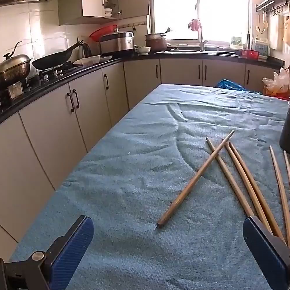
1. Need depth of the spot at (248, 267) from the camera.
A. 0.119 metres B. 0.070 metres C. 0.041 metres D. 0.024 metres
A
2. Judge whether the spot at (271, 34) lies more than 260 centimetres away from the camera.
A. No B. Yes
A
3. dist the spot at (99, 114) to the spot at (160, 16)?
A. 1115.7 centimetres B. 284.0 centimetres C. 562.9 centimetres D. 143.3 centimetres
D
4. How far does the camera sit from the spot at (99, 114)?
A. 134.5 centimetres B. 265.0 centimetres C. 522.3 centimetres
A
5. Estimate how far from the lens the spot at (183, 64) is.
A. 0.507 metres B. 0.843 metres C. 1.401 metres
C
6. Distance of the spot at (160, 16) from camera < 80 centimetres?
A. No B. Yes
A
